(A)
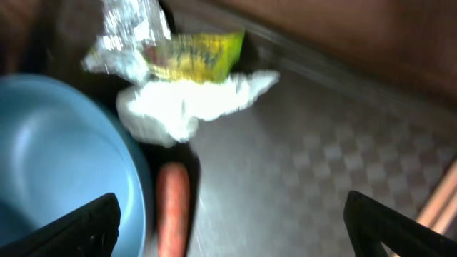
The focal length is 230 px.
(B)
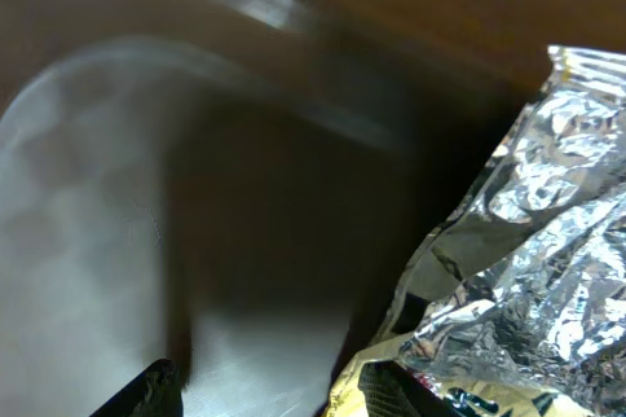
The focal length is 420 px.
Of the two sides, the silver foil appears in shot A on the left.
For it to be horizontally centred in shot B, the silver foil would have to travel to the left.
